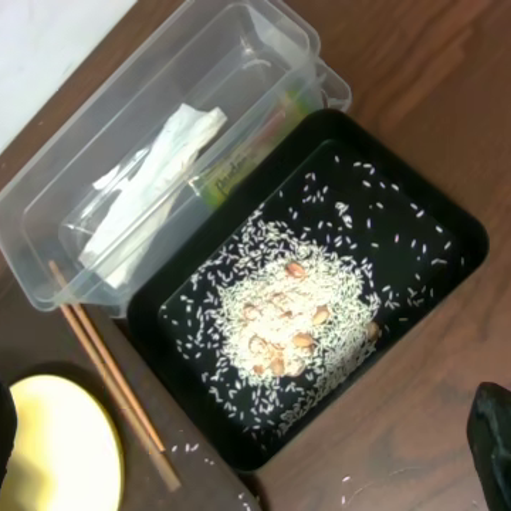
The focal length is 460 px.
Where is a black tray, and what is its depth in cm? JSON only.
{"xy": [420, 220], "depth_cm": 38.6}
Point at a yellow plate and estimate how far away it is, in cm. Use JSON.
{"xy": [64, 467], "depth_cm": 46.1}
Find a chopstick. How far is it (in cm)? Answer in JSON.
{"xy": [80, 325], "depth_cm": 48.5}
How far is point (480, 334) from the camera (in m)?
0.355
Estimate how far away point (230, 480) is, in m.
0.398
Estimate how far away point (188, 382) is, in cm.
42.9
